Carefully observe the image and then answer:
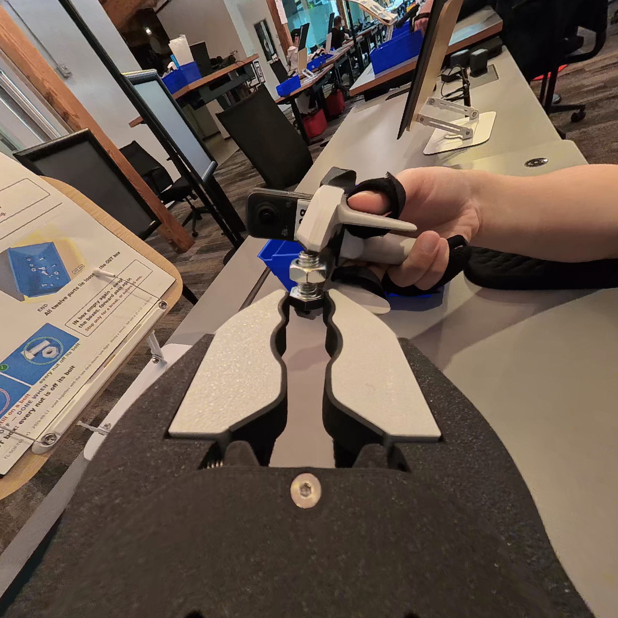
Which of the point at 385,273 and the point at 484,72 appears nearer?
the point at 385,273

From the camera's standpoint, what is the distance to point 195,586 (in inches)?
1.52

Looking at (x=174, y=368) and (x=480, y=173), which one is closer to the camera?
(x=174, y=368)

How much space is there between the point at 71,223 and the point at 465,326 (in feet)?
1.759

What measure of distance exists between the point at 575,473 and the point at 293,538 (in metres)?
0.295

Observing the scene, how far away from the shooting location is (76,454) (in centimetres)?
148.8

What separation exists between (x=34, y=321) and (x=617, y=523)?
569 mm

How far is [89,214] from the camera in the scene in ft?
1.186

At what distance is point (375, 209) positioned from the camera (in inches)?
6.18

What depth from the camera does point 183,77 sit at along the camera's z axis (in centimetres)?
182.7

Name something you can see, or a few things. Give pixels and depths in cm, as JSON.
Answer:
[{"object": "blue bin", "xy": [277, 259], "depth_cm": 44.0}, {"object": "nut", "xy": [307, 271], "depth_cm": 11.5}, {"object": "instruction sheet", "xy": [63, 301], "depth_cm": 32.0}, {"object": "bolt", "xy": [305, 303], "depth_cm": 12.3}]

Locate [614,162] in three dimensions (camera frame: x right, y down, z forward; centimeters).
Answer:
(164.9, -79.0, 139.8)

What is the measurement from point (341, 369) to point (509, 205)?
0.263 m

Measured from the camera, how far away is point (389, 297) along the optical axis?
16.39 inches

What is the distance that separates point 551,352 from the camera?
27.8 cm

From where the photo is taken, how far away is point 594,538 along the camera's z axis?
18.8 cm

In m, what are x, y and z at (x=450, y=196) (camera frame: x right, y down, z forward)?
(0.105, -0.084, 0.193)

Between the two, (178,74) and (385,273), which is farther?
(178,74)
